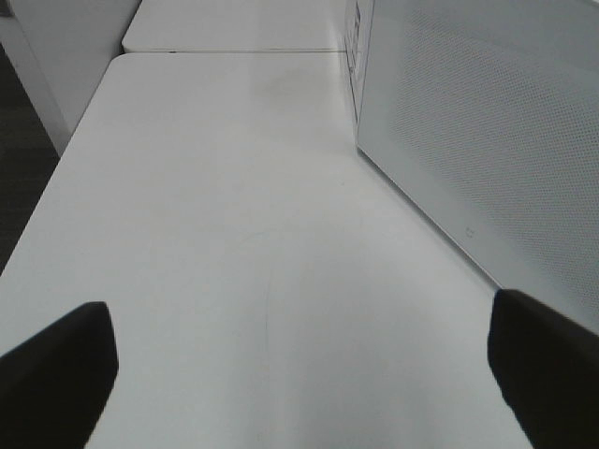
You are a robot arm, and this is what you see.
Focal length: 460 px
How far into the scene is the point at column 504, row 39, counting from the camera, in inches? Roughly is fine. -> 12 inches
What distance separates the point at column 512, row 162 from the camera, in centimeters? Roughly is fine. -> 35 centimeters
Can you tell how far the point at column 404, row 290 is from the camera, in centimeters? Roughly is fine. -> 42 centimeters
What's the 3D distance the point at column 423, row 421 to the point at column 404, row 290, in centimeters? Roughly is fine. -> 11 centimeters
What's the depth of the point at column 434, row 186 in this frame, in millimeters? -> 443 millimeters
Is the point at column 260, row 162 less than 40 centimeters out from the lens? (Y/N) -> N
